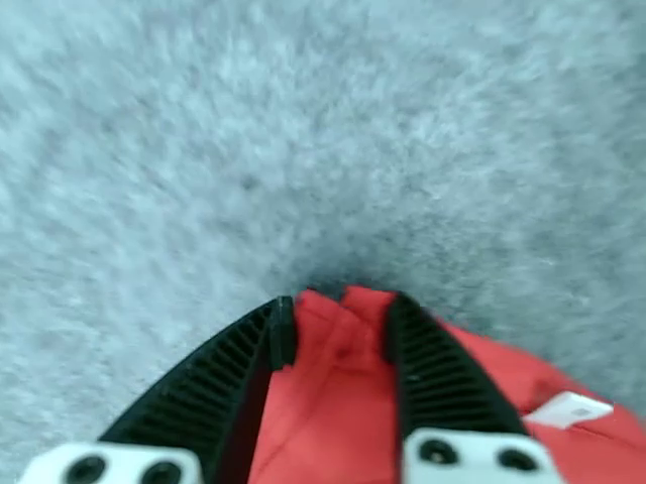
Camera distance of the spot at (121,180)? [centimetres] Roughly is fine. 11
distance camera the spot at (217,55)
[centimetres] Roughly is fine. 10
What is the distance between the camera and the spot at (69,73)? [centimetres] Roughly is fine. 10
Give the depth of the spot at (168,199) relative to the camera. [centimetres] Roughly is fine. 12
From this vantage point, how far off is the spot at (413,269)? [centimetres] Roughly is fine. 12
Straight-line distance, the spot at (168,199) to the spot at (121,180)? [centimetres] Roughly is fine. 1
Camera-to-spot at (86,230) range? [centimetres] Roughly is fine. 12
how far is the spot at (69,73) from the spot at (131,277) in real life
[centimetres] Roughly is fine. 5
